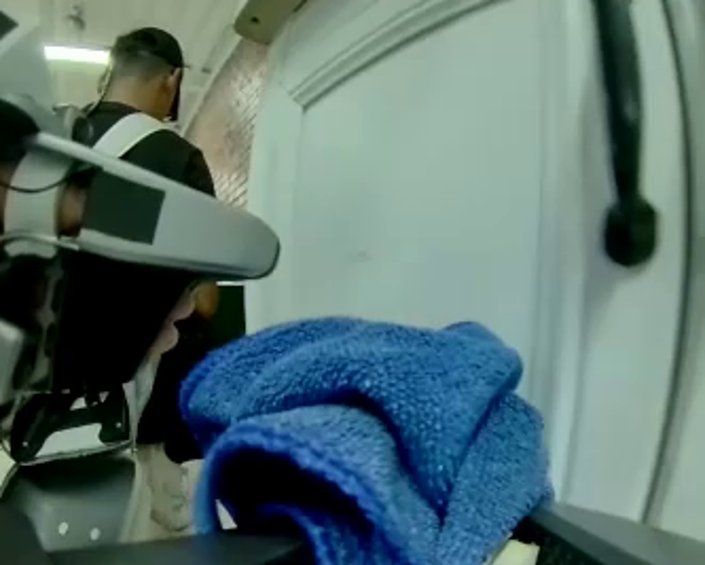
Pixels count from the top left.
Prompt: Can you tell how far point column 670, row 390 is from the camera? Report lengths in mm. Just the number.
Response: 62

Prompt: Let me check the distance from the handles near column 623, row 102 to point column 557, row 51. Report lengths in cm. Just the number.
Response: 6.0

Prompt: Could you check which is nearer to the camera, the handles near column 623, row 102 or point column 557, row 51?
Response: handles near column 623, row 102

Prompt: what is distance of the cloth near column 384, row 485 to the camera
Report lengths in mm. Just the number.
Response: 59

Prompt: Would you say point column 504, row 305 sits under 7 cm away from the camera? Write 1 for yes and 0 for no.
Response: 0

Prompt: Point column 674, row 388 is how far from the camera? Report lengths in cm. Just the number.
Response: 6.1

